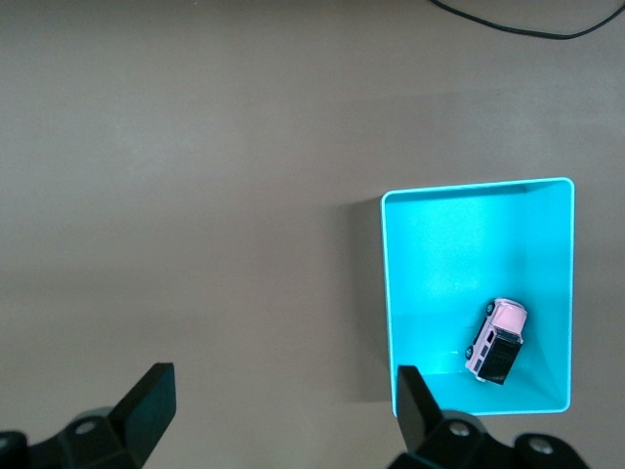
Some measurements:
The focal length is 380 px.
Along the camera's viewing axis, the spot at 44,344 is 64.4 cm out.
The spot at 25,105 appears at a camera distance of 58.6 cm.
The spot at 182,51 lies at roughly 56.3 cm from the camera.
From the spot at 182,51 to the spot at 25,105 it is 26.4 cm.
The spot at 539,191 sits 53.7 cm from the camera.
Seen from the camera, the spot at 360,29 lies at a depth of 54.8 cm.
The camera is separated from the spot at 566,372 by 51.1 cm.
